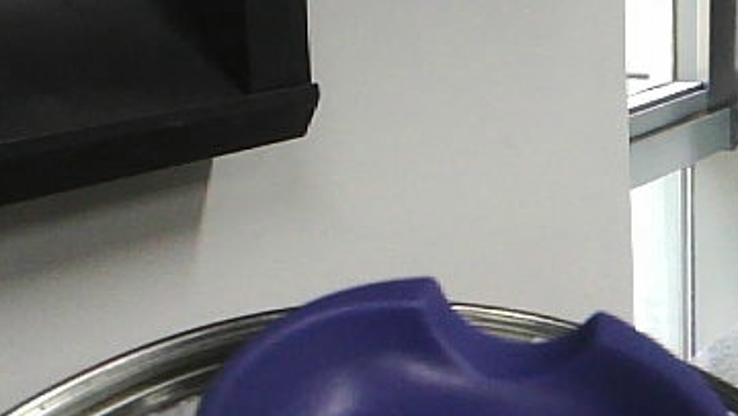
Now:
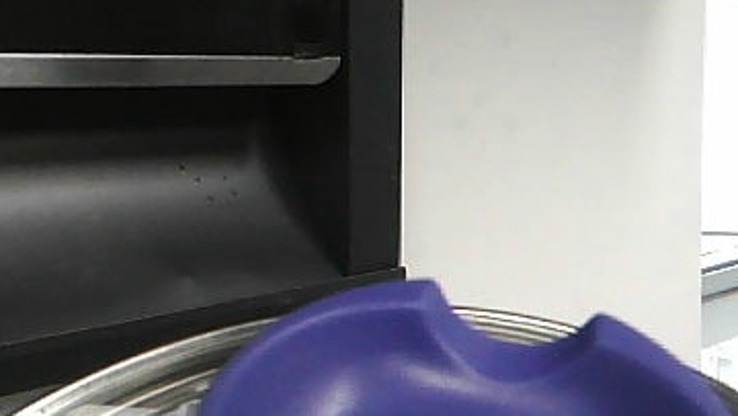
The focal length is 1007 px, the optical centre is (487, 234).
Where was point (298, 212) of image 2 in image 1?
[182, 18]
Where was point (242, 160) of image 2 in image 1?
out of view
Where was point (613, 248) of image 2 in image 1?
[538, 73]
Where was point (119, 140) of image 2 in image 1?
out of view
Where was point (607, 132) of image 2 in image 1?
out of view
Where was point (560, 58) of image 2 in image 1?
out of view
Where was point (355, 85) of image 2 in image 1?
out of view
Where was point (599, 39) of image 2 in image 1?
out of view
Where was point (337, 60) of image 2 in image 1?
out of view
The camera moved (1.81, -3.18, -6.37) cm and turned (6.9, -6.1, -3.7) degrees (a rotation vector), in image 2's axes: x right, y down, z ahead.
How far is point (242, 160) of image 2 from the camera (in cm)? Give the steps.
Same point in image 1: out of view, so can't triangulate
Estimated depth ≈ 48.6 cm
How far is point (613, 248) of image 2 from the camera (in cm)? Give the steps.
Same point in image 1: (538, 73)
Lens distortion: small
Without the rotation = (538, 73) rotated by (-6.9, 6.1, 3.7) degrees = (652, 202)
Disparity in y = 202 - 248 = -46 px
Pixels from centre = 202 - 234 = -32 px
Depth = (focal length · move down - pixels from centre · move ahead) / disparity = (1007 · (-3.18) - (-32) · (-6.37)) / (-46) = (-3202.26 - 203.84) / (-46) = -3406.1 / (-46) = 74.0 cm
